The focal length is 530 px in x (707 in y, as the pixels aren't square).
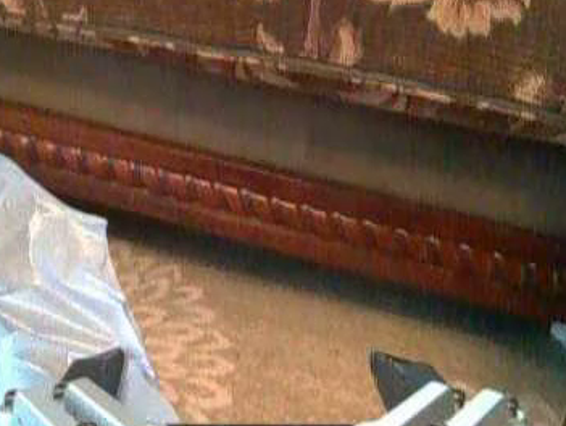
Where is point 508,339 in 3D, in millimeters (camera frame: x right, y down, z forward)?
(327, 139, 821)

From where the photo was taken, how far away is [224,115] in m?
0.689

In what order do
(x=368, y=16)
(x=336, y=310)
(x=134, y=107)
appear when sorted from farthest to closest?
(x=336, y=310) → (x=134, y=107) → (x=368, y=16)

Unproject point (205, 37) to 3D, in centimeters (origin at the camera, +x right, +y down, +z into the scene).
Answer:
(-8.7, -14.5, 57.4)

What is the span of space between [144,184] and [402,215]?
34.7 centimetres

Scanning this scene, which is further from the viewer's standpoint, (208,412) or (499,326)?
(499,326)

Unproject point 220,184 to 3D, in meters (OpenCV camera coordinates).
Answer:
(-0.087, -0.029, 0.705)

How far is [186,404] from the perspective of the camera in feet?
1.927

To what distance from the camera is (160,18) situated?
57.3 centimetres

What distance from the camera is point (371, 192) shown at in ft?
2.306

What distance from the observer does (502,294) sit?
71.9cm

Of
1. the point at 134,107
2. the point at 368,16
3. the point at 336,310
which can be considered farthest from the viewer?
the point at 336,310

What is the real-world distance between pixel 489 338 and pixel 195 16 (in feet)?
1.820

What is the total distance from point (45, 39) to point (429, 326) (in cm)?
62.6

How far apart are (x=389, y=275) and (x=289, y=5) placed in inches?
11.98

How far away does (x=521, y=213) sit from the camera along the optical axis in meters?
0.704

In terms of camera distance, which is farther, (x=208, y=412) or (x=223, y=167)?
(x=223, y=167)

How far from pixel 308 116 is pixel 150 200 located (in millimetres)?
234

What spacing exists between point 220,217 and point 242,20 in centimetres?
22.3

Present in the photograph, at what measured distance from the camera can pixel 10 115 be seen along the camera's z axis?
70.9 cm

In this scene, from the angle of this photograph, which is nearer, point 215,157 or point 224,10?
point 224,10

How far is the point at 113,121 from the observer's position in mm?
705

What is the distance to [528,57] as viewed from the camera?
0.557 meters
